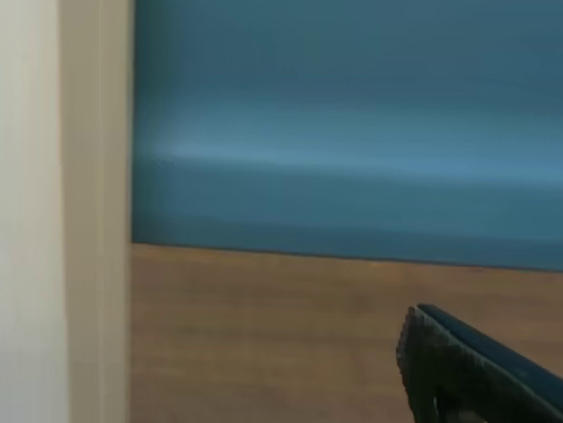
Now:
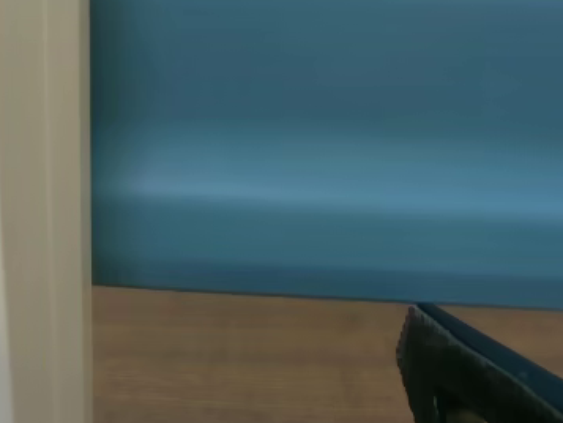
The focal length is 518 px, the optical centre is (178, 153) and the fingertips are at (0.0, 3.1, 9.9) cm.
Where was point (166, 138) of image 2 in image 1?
[200, 101]
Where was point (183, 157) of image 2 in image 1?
[215, 118]
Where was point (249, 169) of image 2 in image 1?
[274, 131]
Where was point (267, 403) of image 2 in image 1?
[278, 378]
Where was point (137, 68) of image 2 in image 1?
[176, 39]
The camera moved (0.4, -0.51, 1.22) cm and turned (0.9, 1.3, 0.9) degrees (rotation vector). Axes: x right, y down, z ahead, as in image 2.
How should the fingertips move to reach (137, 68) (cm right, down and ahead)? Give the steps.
In image 1: (176, 39)
Lens distortion: small
Without the rotation = (176, 39) rotated by (-0.9, -1.3, -0.9) degrees = (163, 48)
Disparity in x = 163 - 137 = 26 px
Pixels from centre = 163 - 178 = -15 px
Depth = (focal length · move right - pixels from centre · move ahead) / disparity = (518 · 0.4 - (-15) · 1.22) / 26 = (207.2 - (-18.3)) / 26 = 225.5 / 26 = 8.7 cm
Right of the camera = (x - centre x) · depth / focal length = (137 - 178) · 8.7 / 518 = -0.7 cm
Down from the camera = (y - centre y) · depth / focal length = (68 - 153) · 8.7 / 518 = -1.4 cm
Offset = (right, down, depth) - fingertips = (-0.7, -1.4, 8.7) - (0.0, 3.1, 9.9) = (-0.7, -4.5, -1.2) cm
Is that point where the fingertips would close? no
